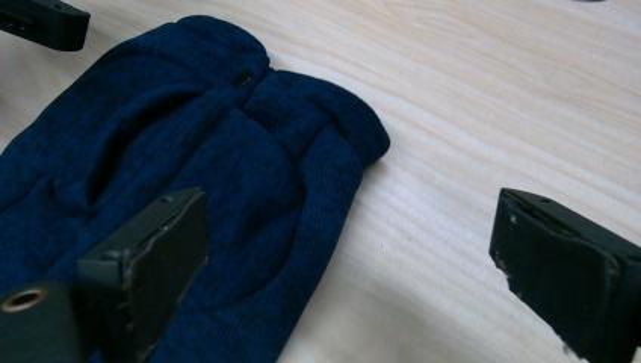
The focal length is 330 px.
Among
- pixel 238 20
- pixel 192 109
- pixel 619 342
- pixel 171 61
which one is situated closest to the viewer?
pixel 619 342

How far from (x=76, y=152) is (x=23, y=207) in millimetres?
35

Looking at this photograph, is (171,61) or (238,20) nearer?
(171,61)

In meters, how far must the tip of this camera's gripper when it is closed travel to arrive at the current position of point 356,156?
0.044

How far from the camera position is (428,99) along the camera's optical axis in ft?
0.619

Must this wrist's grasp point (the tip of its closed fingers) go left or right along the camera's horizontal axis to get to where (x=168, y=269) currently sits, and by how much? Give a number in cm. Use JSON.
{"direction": "left", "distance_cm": 4.2}

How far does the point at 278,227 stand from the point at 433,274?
0.073 meters

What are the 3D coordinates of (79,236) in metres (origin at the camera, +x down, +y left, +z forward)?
(0.025, 0.107, 0.146)

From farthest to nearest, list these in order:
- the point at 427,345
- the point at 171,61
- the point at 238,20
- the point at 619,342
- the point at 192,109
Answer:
the point at 238,20 > the point at 171,61 > the point at 192,109 > the point at 427,345 > the point at 619,342

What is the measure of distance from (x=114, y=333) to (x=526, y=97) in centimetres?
21.1

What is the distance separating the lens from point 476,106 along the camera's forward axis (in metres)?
0.184

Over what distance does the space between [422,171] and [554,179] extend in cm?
6.3

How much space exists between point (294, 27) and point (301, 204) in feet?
0.456

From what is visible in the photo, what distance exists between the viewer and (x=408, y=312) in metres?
0.143

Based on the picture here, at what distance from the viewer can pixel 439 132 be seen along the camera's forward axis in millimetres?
179

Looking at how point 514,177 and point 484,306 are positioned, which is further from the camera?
point 514,177

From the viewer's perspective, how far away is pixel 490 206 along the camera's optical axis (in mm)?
159

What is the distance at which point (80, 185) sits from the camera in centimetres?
15.7

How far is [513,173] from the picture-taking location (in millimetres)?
165

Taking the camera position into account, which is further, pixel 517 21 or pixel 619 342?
pixel 517 21

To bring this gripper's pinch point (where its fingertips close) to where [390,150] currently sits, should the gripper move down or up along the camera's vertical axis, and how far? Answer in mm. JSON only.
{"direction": "up", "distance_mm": 23}

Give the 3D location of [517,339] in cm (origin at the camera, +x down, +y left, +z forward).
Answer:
(6.5, -8.2, 13.4)

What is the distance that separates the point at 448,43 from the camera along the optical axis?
0.206 m

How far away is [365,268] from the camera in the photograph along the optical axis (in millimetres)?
153

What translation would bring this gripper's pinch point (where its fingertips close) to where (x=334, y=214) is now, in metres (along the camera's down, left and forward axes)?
(0.008, 0.002, 0.031)

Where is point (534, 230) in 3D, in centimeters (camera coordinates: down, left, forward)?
(1.2, -5.1, 7.8)

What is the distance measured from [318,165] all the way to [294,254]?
41mm
